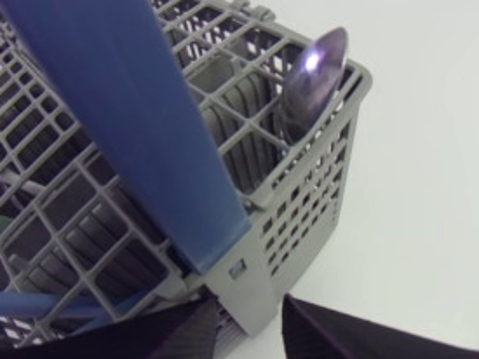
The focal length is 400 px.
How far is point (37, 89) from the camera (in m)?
0.148
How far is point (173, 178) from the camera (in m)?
0.069
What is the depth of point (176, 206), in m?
0.074
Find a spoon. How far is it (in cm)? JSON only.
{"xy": [314, 75], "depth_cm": 11.1}
